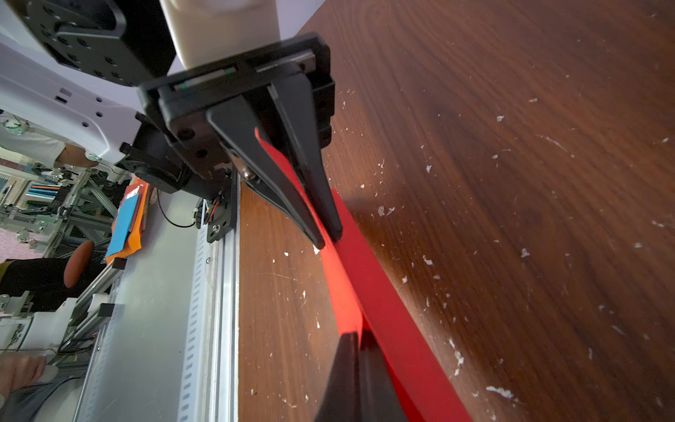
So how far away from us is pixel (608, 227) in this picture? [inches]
It's about 5 inches away.
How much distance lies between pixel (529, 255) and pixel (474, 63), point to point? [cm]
17 centimetres
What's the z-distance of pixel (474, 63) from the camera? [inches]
Estimated at 9 inches.
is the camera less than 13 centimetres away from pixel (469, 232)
No
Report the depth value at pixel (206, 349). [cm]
I'd estimate 32 centimetres.
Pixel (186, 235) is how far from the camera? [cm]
48 centimetres.
